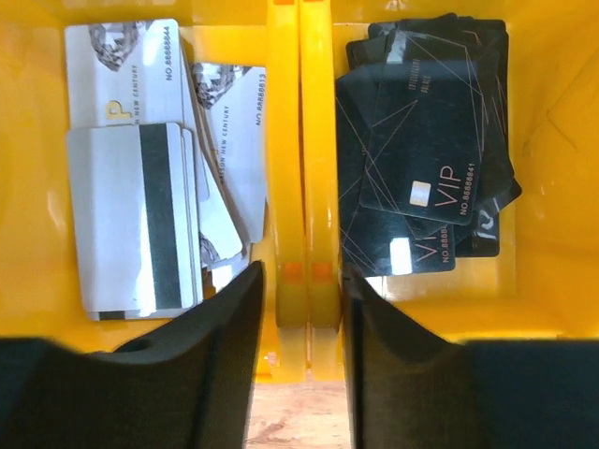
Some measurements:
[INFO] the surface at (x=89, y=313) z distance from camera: 0.190 metres
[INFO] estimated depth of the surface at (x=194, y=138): 0.190 metres
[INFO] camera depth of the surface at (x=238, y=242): 0.191 metres
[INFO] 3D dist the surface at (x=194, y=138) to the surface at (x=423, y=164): 0.108 metres
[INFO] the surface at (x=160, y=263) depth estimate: 0.188 metres
